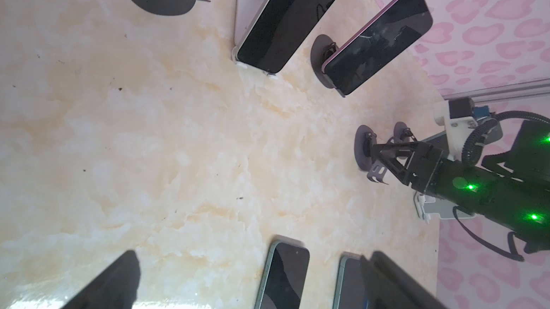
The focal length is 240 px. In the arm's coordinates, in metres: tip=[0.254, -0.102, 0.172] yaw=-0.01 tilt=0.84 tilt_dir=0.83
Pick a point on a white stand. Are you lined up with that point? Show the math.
White stand: pixel (246, 1)
Where the gripper would land, going straight down: (143, 205)
Offset right in the image ≈ 0.110 m
Offset up in the image ≈ 0.229 m
Image right, in the arm's axes = (cos(yaw), sin(yaw)) = (cos(-0.01), sin(-0.01)) = (1.000, -0.010)
Image up, in the arm's axes = (-sin(yaw), cos(yaw)) = (0.010, 1.000)
Move = offset right × image right + offset up × image up = 0.110 × (1.000, -0.010) + 0.229 × (0.010, 1.000) = (0.112, 0.228) m
New position = tip + move = (0.254, -0.102) + (0.112, 0.228) = (0.366, 0.126) m
Length of the move = √(0.112² + 0.228²) = 0.254 m
Lined up (within 0.02 m)? 0.254 ≥ 0.02, so no
